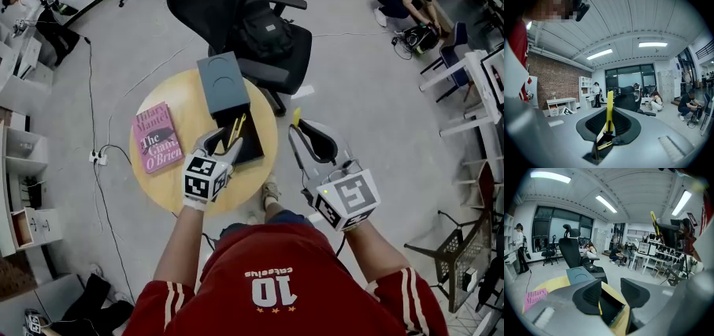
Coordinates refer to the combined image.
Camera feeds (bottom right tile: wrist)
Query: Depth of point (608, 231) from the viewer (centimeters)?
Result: 411.8 cm.
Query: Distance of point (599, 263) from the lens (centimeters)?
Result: 215.2 cm.
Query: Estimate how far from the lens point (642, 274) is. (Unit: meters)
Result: 1.628 m.
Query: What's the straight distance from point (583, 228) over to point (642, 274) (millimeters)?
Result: 3976 mm.
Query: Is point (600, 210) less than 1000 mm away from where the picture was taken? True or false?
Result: False.
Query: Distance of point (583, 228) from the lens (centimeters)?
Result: 278.2 cm.
